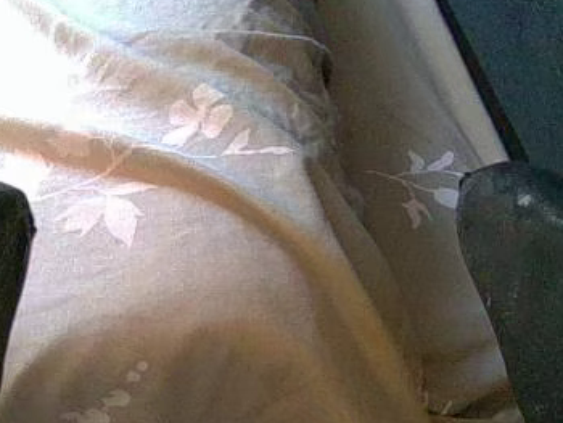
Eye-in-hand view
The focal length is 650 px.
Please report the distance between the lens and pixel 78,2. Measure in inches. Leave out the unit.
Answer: 17.4
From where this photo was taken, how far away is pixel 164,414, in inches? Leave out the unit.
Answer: 10.6
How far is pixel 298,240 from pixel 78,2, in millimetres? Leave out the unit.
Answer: 270
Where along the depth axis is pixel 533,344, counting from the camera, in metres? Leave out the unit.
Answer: 0.083
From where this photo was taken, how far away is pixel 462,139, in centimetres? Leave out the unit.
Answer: 48.8
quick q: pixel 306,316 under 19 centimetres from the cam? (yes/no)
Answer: No.
